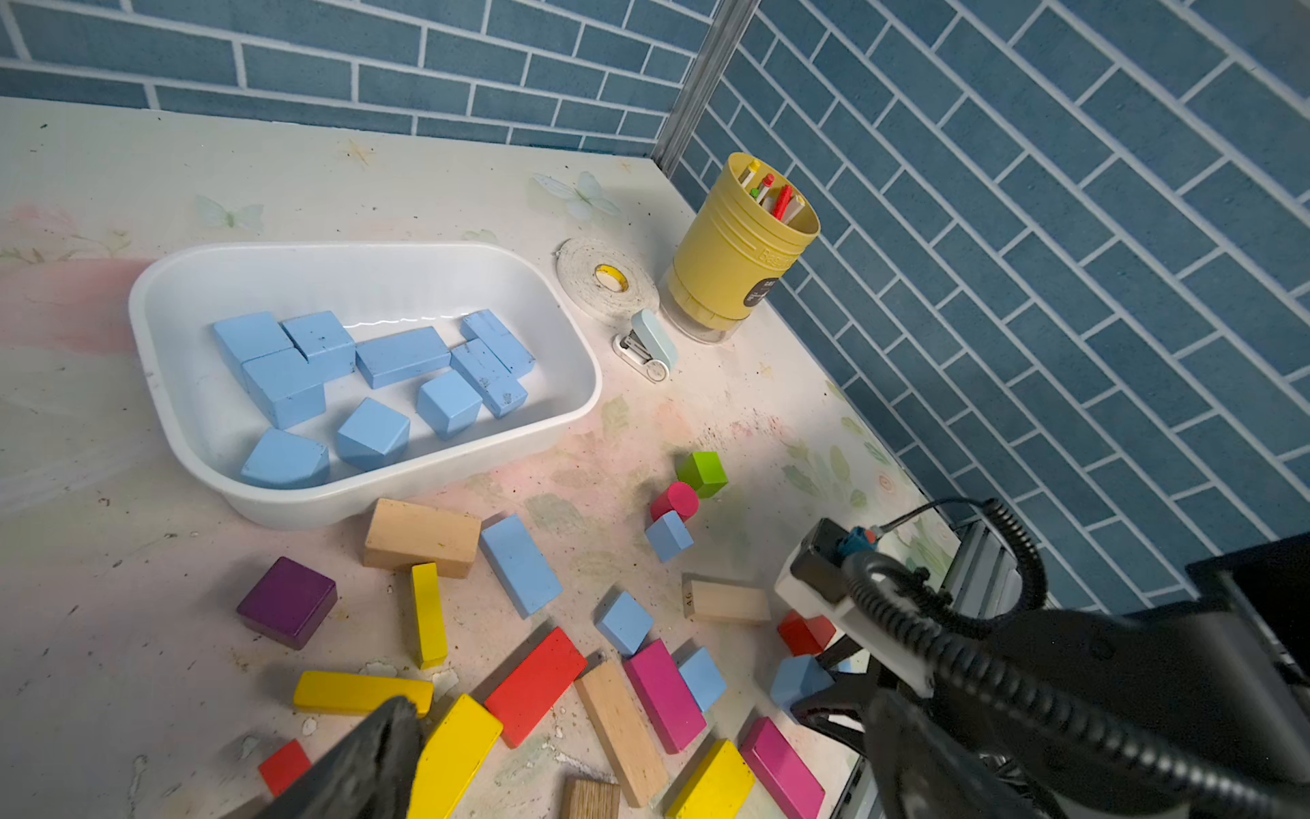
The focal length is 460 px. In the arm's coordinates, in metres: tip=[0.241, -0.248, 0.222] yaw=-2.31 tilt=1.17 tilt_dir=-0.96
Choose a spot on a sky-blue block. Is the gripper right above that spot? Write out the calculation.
Sky-blue block: at (516, 558)
Spot straight below the gripper: (467, 763)
Error right in the picture ≈ 0.010 m
Error up in the picture ≈ 0.105 m
Picture right, in the arm's axes = (cos(yaw), sin(yaw)) = (cos(-2.31), sin(-2.31)) = (-0.674, -0.739)
Picture up, in the arm's axes = (-sin(yaw), cos(yaw)) = (0.739, -0.674)
Move = error right · picture right + error up · picture up = 0.010 · (-0.674, -0.739) + 0.105 · (0.739, -0.674) = (0.071, -0.078) m
New position = tip + move = (0.241, -0.248) + (0.071, -0.078) = (0.312, -0.326) m
Distance to move = √(0.071² + (-0.078)²) = 0.105 m
Lined up (within 0.02 m)? 0.105 ≥ 0.02, so no
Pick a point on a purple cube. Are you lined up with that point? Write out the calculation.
Purple cube: at (288, 601)
Spot straight below the gripper: (467, 763)
Error right in the picture ≈ -0.099 m
Error up in the picture ≈ 0.058 m
Picture right, in the arm's axes = (cos(yaw), sin(yaw)) = (cos(-2.31), sin(-2.31)) = (-0.674, -0.739)
Picture up, in the arm's axes = (-sin(yaw), cos(yaw)) = (0.739, -0.674)
Move = error right · picture right + error up · picture up = -0.099 · (-0.674, -0.739) + 0.058 · (0.739, -0.674) = (0.110, 0.034) m
New position = tip + move = (0.241, -0.248) + (0.110, 0.034) = (0.351, -0.214) m
Distance to move = √(0.110² + 0.034²) = 0.115 m
Lined up (within 0.02 m)? 0.115 ≥ 0.02, so no
